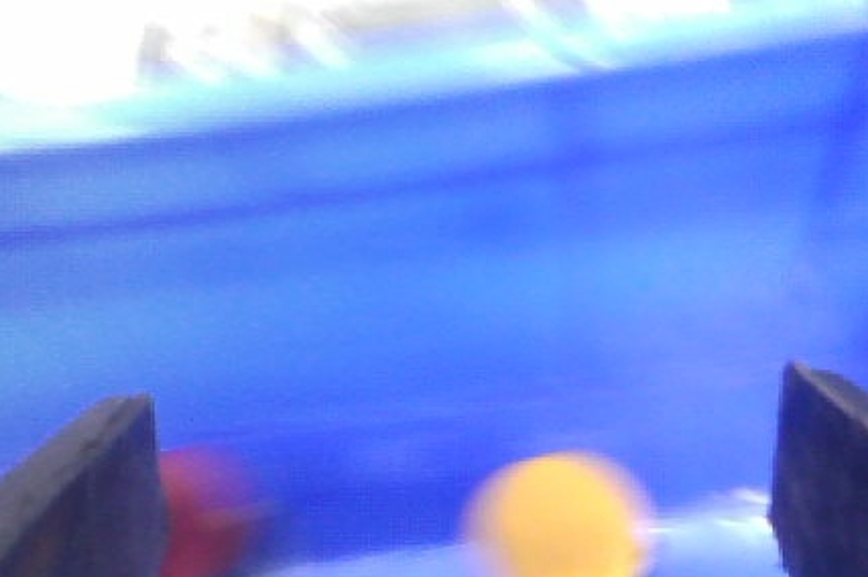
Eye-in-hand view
Along the approach direction, how far is the yellow button past the fingertips?
A: 9.6 cm B: 18.5 cm C: 4.9 cm D: 35.7 cm
A: 9.6 cm
Work out how far left or right the yellow button is from the claw.
A: 2.3 cm to the right B: 2.3 cm to the left
A: 2.3 cm to the right
For the yellow button, give the up-or-down offset from the gripper's boresight in the wrist image.
A: 8.7 cm down B: 8.7 cm up
A: 8.7 cm down
